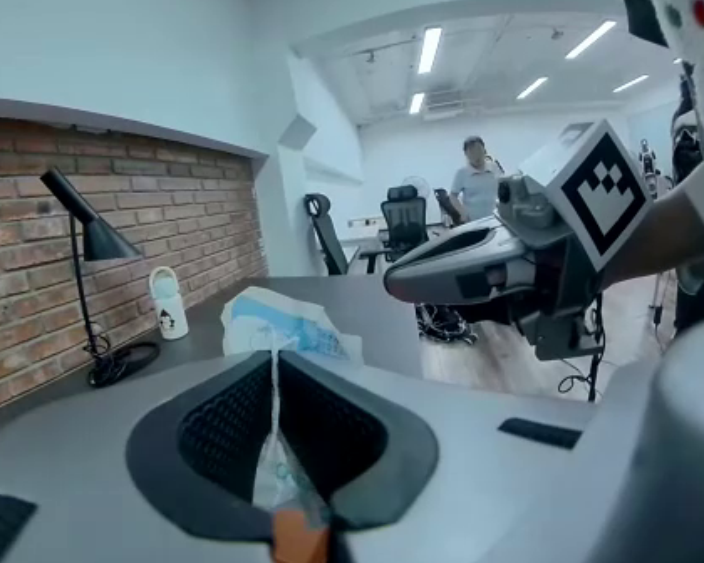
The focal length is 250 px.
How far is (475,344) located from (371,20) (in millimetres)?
2258

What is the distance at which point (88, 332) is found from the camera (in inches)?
15.04

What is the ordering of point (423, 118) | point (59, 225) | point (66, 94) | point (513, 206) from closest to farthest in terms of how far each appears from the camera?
point (513, 206)
point (66, 94)
point (59, 225)
point (423, 118)

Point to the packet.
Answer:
[287, 324]

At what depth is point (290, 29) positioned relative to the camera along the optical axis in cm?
106.6

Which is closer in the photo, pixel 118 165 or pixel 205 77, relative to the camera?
pixel 118 165

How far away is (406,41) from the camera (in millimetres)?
2596

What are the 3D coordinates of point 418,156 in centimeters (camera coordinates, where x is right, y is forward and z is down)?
(157.5, 523.0, -266.3)

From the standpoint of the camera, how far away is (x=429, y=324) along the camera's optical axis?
2089 millimetres

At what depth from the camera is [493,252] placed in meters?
0.175

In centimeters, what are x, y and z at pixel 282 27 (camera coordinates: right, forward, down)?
(-34.0, 106.0, -160.5)

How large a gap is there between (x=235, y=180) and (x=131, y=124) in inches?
28.66

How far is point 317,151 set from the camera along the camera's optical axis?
238.9 centimetres

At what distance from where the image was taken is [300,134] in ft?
4.660

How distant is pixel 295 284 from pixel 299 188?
29.87 inches

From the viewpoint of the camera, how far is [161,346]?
1.989 ft

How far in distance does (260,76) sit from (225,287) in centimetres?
128.5

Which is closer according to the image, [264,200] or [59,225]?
[59,225]
